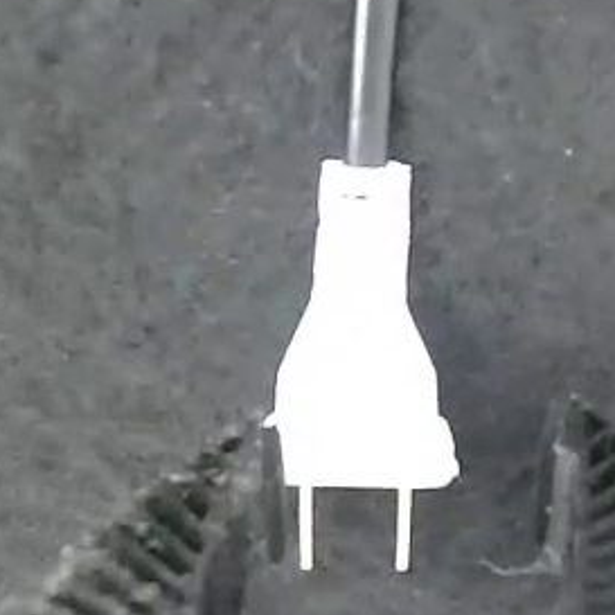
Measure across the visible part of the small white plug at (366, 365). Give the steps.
True span ≈ 1.9 cm
Opposite edges: (278, 380), (429, 355)
Apparent span = √((429 − 278)² + (380 − 355)²) = 153 px
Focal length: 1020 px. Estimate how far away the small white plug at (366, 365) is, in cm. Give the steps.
Depth = focal length × true span / apparent span = 1020 × 1.9 / 153 = 12.7 cm
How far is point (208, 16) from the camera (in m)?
0.11
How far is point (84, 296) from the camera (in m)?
0.13
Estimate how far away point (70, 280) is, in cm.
12.8
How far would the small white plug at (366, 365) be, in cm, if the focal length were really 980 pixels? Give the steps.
Depth = focal length × true span / apparent span = 980 × 1.9 / 153 = 12.2 cm
